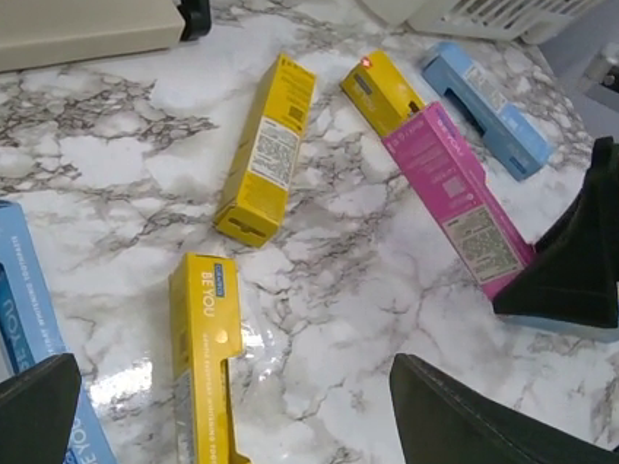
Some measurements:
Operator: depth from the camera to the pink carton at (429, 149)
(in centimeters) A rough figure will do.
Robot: 39
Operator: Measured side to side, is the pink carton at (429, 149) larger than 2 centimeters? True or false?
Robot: True.
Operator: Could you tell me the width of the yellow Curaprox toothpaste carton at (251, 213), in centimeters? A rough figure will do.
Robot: 4
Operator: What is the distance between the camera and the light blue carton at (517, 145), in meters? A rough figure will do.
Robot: 0.59
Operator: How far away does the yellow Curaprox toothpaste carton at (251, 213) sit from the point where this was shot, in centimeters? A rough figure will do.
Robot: 39
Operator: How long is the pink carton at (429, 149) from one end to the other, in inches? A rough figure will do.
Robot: 5
